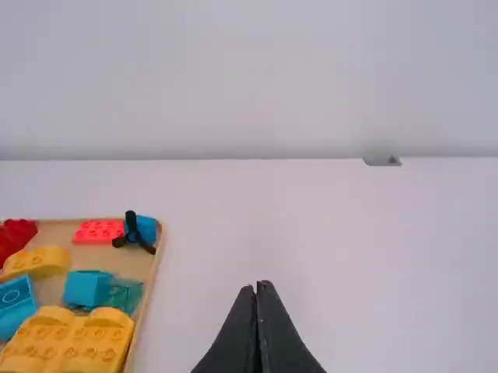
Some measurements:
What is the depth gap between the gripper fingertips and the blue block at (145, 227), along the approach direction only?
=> 23.2cm.
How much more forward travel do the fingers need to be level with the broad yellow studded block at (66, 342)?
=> Looks like 9.5cm.
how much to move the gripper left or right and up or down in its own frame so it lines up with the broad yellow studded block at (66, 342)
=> It's 15.4cm left and 14.7cm down.
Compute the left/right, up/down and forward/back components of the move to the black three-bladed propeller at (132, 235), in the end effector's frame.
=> Shift 14.4cm left, 13.1cm down and 22.5cm forward.
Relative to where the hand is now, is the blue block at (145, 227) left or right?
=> Left, as far as I can tell.
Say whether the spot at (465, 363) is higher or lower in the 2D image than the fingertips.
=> In the 2D image, the spot at (465, 363) appears lower than the fingertips.
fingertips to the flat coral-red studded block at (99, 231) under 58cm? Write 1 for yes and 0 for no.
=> 1
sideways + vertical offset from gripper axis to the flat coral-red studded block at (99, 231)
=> The gripper should go 19.6cm left and 14.1cm down.
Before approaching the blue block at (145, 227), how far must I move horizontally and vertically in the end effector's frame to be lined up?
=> The gripper should go 13.0cm left and 12.5cm down.
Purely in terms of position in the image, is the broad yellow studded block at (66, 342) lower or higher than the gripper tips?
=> In the image, the broad yellow studded block at (66, 342) appears lower than the gripper tips.
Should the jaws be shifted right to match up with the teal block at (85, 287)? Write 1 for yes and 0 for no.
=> 0
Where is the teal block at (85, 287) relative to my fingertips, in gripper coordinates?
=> The gripper should go 16.3cm left, 13.9cm down and 14.7cm forward.
